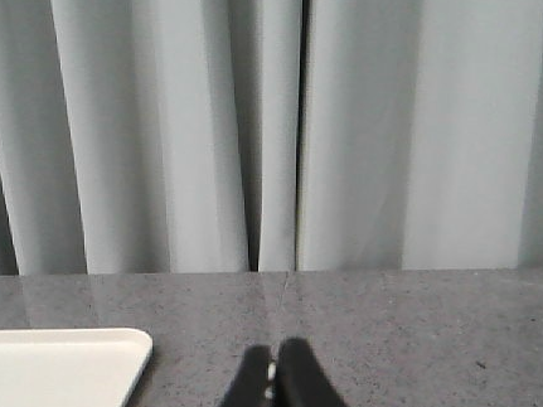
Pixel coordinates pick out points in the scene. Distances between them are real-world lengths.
What's the length of the vector from point x=136, y=48 to point x=339, y=161? 24.4 cm
What's the depth of point x=15, y=156 in this frame? 69.1 cm
What's the range from the camera to point x=339, y=161? 64.7 cm
How far is point x=164, y=295 from where the picture was taken? 63.9 cm
distance point x=15, y=156 and point x=218, y=265 25.3 cm
